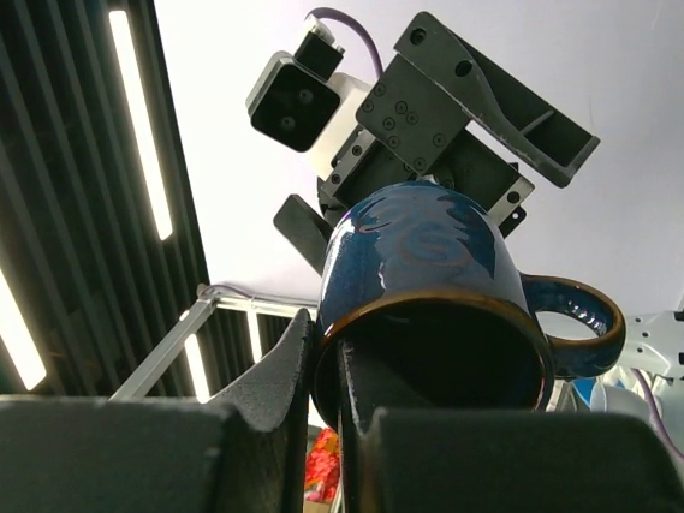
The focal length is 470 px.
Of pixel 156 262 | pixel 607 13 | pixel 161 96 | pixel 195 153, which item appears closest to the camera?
pixel 607 13

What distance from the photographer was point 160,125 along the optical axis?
2.557m

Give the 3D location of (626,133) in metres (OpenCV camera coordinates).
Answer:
(0.426, -0.184, 0.707)

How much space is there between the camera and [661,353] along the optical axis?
49.6cm

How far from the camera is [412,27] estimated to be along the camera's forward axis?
0.731 ft

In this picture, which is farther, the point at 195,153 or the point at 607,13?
the point at 195,153

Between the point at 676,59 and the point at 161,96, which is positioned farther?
the point at 161,96

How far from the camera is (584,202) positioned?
777mm

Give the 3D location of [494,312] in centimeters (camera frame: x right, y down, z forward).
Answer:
(3.6, 1.3, 11.3)

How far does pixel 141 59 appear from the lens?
2321mm

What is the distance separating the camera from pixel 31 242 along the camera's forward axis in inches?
73.15

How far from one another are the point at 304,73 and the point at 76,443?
0.256 m

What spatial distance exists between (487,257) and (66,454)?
11.3cm

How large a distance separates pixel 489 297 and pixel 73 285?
2.465 metres

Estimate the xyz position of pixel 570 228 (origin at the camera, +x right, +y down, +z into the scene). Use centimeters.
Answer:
(39.0, -4.7, 80.7)

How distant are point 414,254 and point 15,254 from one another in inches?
87.32

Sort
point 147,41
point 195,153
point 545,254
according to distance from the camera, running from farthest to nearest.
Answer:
1. point 147,41
2. point 195,153
3. point 545,254

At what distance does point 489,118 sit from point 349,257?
0.117 meters

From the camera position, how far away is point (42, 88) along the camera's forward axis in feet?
5.976

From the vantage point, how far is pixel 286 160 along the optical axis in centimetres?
87.0

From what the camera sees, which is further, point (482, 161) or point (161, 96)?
point (161, 96)

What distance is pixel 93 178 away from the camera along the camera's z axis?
2166mm

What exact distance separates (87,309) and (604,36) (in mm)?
2352
